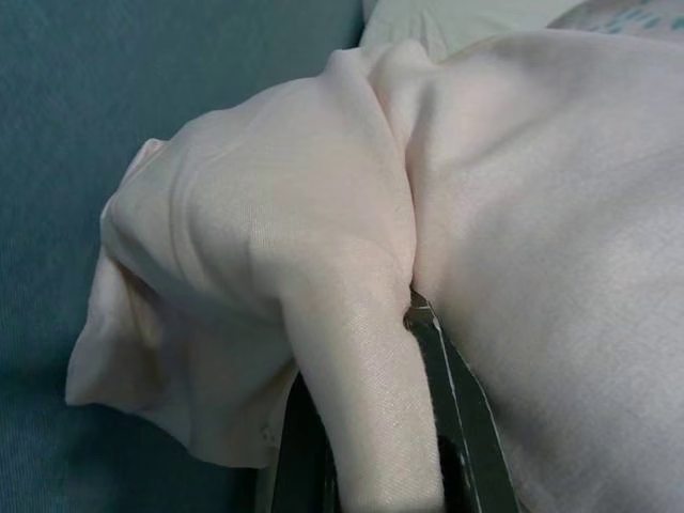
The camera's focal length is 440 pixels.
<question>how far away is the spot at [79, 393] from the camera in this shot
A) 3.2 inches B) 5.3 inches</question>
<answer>B</answer>
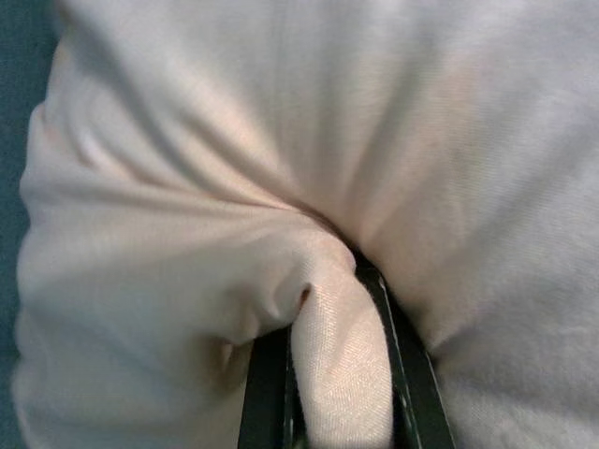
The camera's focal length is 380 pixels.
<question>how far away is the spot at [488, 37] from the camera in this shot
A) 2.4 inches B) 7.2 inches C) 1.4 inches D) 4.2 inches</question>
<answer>A</answer>
